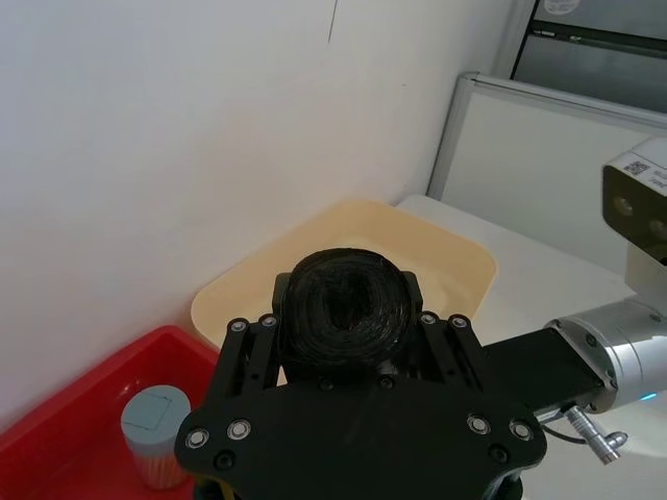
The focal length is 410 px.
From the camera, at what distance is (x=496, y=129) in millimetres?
768

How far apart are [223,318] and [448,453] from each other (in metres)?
0.407

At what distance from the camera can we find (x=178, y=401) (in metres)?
0.323

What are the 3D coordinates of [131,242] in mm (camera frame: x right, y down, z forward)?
(-169, -7, 344)

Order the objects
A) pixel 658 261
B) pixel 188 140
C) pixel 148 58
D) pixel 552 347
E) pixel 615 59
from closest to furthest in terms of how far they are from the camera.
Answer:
pixel 658 261, pixel 552 347, pixel 148 58, pixel 188 140, pixel 615 59

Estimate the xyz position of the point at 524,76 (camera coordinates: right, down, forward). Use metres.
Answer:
(0.424, -0.385, 0.896)

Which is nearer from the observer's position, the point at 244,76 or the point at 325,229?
the point at 244,76

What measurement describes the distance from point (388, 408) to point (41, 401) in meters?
0.344

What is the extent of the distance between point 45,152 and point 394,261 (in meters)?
0.502

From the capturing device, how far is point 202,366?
383mm

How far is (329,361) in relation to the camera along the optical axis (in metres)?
0.133

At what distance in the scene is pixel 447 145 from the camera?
2.721 ft

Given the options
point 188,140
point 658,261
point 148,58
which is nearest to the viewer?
point 658,261

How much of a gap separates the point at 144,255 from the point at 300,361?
0.898 feet

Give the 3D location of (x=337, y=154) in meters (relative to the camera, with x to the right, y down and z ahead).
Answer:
(0.006, -0.130, 0.556)

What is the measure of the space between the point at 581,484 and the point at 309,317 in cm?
43.4

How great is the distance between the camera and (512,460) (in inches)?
3.80

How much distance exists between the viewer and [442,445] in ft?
0.327

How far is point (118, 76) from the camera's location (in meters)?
0.275

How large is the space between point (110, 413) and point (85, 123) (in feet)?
0.851

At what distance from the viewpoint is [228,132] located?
0.382m

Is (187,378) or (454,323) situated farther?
(187,378)

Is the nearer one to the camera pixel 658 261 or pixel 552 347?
pixel 658 261
